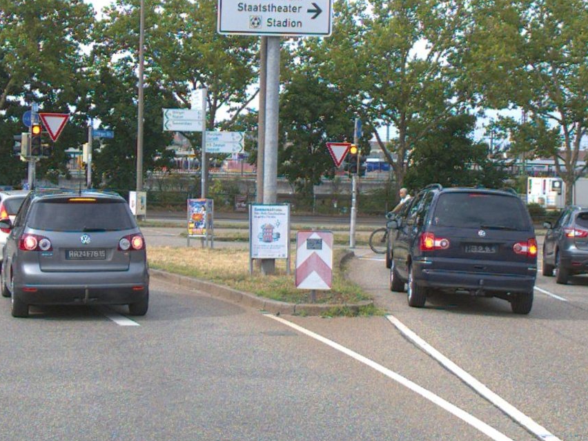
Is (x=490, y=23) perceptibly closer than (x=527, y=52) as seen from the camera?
Yes

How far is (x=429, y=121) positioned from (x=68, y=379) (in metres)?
57.6

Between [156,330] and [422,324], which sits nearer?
[156,330]

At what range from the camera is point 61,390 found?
924cm

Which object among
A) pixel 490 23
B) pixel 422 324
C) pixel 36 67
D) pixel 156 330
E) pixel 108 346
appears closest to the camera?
pixel 108 346

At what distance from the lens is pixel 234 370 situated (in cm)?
1040

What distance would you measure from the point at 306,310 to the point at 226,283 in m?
3.06

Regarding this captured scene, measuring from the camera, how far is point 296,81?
6050 centimetres

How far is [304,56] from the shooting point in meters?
59.4

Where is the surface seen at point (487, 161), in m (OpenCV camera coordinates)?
(11.48, -3.36, 67.56)

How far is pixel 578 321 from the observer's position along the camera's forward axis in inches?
620

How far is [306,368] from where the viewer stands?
410 inches

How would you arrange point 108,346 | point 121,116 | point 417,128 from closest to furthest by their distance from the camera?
point 108,346 < point 121,116 < point 417,128

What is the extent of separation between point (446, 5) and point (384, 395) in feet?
177

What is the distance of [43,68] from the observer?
49.2 metres

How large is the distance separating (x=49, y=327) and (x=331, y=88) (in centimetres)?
4702

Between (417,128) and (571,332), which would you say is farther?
(417,128)

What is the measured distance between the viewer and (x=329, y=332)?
42.7 feet

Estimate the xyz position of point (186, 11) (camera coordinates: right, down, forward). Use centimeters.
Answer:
(-499, -929, 5154)

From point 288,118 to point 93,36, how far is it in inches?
505

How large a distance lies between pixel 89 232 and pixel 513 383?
5.82 metres

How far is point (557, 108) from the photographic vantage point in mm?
65817

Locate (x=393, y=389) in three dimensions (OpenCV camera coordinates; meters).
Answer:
(0.82, 1.34, 9.38)
